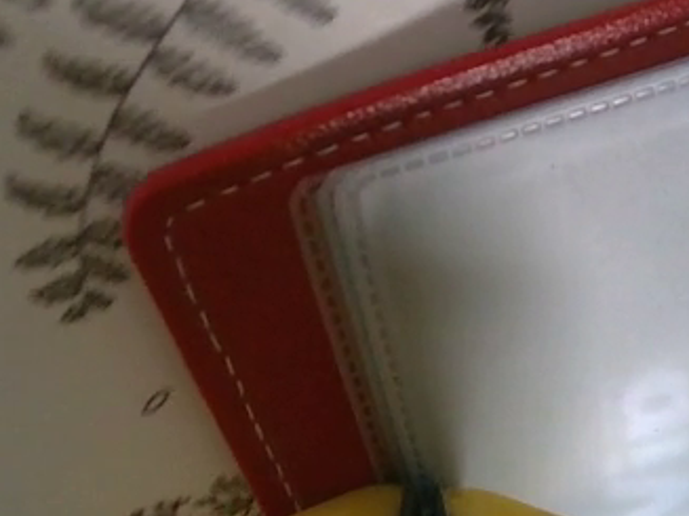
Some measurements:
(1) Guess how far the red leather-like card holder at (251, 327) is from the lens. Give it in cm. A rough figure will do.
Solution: 8
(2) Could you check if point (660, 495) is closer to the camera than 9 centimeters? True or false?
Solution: false
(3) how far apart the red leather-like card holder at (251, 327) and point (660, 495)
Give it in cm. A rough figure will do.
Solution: 7
